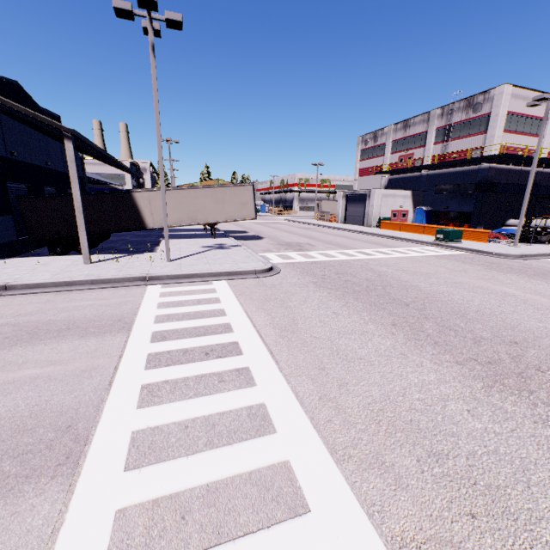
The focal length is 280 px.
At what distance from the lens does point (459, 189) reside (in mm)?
31516

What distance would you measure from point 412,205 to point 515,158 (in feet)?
39.9

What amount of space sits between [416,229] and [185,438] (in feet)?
102

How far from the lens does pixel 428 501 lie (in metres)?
2.93

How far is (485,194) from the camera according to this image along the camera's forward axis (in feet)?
99.2

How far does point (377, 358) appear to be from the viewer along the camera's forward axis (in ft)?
18.5

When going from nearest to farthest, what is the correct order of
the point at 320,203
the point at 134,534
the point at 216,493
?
1. the point at 134,534
2. the point at 216,493
3. the point at 320,203

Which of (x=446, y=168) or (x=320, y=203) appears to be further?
(x=320, y=203)

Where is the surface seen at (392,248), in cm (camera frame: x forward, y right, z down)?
(2038, 869, -194)

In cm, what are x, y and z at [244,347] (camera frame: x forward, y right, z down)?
(597, -66, 158)

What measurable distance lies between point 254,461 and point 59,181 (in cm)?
3018

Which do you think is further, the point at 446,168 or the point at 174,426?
the point at 446,168

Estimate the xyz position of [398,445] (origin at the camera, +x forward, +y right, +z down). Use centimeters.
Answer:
(361, 162, 224)

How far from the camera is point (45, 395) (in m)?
4.37

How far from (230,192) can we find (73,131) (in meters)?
11.4

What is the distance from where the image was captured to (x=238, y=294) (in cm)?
946

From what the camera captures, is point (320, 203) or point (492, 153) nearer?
point (492, 153)

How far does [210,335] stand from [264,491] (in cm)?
387

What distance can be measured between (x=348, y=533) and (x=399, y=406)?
6.96ft

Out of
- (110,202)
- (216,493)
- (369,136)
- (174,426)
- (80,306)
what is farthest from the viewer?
(369,136)

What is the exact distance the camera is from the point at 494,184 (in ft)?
95.5

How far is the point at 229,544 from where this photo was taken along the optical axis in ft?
8.28

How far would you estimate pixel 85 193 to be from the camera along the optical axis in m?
18.2
